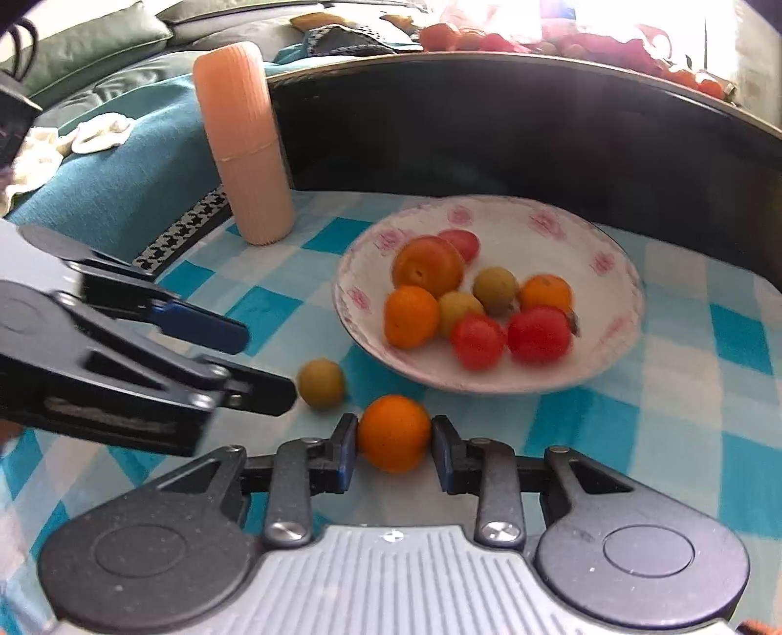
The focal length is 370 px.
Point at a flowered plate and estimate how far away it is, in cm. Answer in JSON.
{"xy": [606, 274], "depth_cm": 20.1}
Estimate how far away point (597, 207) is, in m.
0.252
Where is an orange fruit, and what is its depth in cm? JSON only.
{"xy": [394, 433], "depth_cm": 12.8}
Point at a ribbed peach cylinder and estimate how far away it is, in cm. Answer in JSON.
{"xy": [245, 147], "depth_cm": 25.1}
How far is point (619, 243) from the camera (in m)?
0.246
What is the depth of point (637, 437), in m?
0.148
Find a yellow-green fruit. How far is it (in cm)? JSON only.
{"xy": [320, 382], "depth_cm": 17.7}
